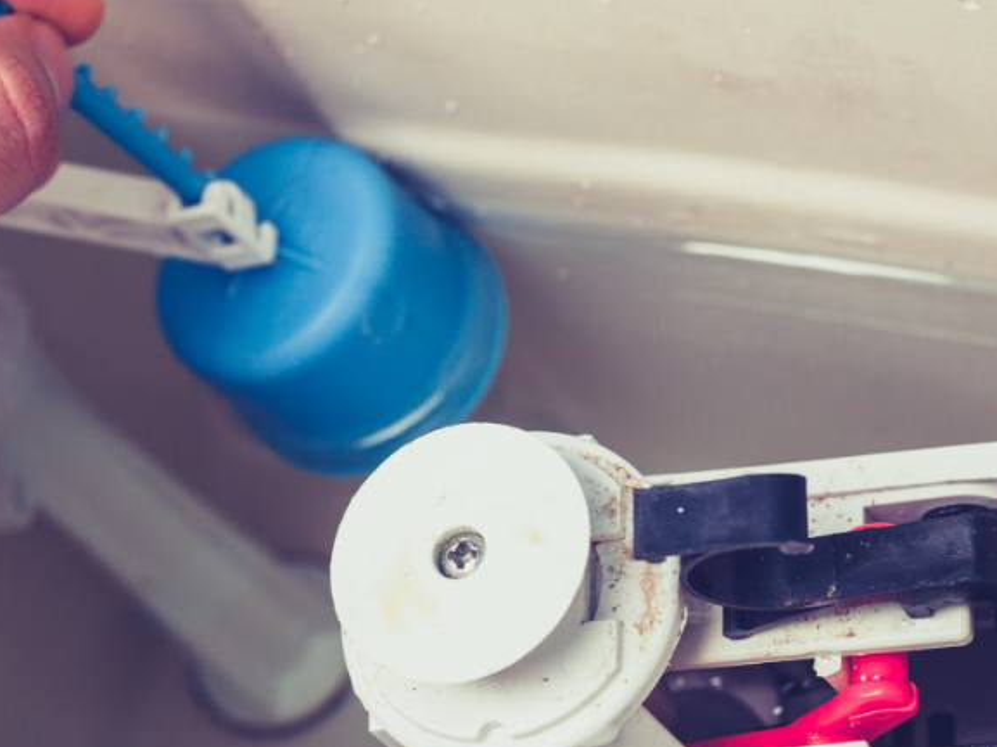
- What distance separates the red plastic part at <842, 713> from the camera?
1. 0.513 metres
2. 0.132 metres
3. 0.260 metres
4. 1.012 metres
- 3
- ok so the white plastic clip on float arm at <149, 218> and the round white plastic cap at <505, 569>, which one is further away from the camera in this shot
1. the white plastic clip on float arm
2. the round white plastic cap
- 1
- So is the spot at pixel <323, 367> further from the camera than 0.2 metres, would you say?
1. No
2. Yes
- 2
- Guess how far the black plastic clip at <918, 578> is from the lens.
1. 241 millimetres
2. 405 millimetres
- 1
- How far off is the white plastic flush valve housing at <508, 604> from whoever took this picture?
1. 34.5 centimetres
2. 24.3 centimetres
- 2
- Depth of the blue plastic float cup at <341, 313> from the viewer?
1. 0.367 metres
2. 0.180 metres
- 1
